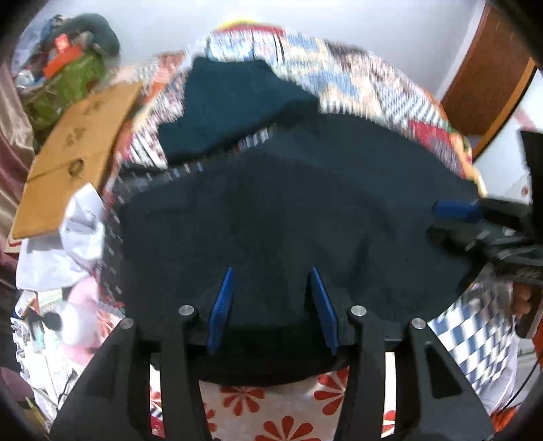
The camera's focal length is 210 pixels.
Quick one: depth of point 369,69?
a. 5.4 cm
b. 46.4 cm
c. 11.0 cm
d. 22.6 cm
b
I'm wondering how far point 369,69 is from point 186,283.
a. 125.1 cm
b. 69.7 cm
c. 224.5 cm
b
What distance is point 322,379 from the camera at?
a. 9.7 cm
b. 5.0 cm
a
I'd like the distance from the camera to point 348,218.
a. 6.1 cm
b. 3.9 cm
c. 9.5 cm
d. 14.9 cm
d
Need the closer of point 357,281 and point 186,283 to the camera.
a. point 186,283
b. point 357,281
b
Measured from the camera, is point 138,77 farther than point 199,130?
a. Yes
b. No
a
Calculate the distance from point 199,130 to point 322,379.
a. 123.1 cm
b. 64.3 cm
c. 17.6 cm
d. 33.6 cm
d
